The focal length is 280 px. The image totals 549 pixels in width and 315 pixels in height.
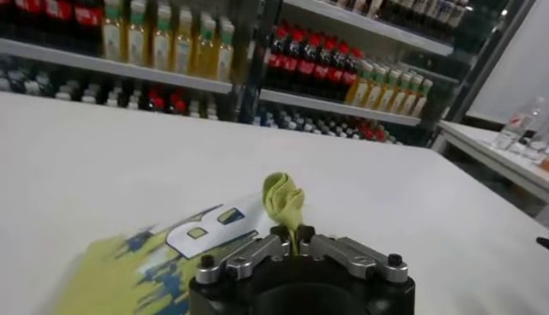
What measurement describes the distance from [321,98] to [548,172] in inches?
33.91

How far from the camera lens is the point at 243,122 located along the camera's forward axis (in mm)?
1066

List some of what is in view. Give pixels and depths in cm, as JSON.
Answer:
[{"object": "shirt", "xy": [146, 261], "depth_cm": 27.1}]

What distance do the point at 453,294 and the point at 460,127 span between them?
1.149 m

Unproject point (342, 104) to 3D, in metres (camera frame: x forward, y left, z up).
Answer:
(1.254, -0.301, 0.253)

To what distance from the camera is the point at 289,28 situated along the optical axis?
1.126 m

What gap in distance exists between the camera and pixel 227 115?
111.6 cm

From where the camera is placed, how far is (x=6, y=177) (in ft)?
1.034

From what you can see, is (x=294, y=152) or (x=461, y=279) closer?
(x=461, y=279)

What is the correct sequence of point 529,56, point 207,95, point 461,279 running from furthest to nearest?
1. point 529,56
2. point 207,95
3. point 461,279

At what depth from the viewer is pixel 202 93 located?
1268 mm

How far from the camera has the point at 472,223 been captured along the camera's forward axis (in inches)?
21.35

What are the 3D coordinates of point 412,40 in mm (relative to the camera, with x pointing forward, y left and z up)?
(1207, -591, 521)

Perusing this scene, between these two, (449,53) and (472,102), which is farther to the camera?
(472,102)

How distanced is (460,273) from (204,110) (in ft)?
3.481

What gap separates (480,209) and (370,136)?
82.6cm

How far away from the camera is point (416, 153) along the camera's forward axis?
785 mm

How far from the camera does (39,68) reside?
1005 millimetres
